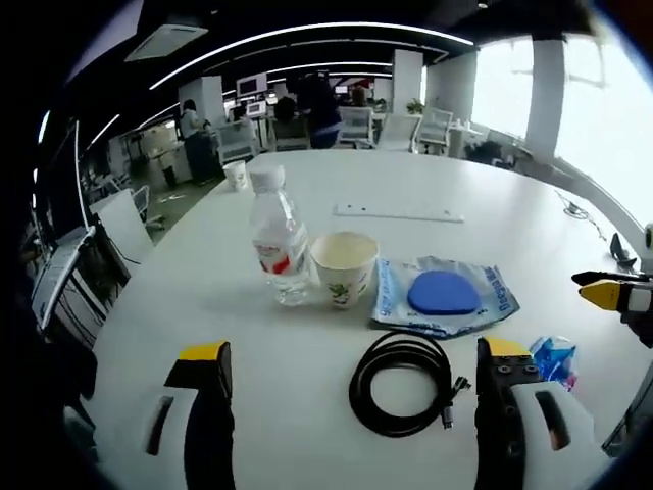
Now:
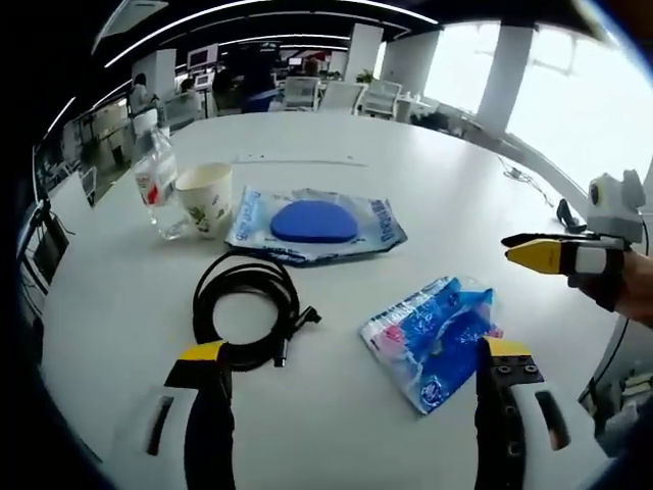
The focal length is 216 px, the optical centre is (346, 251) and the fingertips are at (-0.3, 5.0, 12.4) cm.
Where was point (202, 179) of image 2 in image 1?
[336, 249]
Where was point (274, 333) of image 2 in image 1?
[436, 404]
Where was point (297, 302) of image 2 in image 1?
[450, 374]
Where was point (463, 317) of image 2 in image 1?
[556, 372]
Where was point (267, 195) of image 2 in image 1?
[397, 264]
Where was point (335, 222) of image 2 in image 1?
[461, 293]
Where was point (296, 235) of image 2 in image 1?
[434, 309]
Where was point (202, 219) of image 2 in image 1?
[343, 294]
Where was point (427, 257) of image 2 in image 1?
[528, 320]
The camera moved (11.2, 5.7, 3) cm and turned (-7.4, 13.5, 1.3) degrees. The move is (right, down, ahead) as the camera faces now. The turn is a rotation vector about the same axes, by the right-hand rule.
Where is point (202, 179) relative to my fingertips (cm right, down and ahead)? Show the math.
In image 1: (336, 249)
Lens distortion: too large to triangulate
Estimated depth: about 22.0 cm
Right of the camera: about -18.5 cm
Down from the camera: about -9.3 cm
From the fingertips = (right, down, depth) - fingertips = (-18.5, -9.3, 22.0) - (-0.3, 5.0, 12.4) = (-18.2, -14.3, 9.6) cm
Between the fingers? no
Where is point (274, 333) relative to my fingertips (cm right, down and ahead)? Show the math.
In image 1: (436, 404)
Lens distortion: too large to triangulate
Estimated depth: about 16.5 cm
Right of the camera: about -6.0 cm
Down from the camera: about 6.8 cm
From the fingertips = (right, down, depth) - fingertips = (-6.0, 6.8, 16.5) - (-0.3, 5.0, 12.4) = (-5.7, 1.8, 4.1) cm
Between the fingers? no
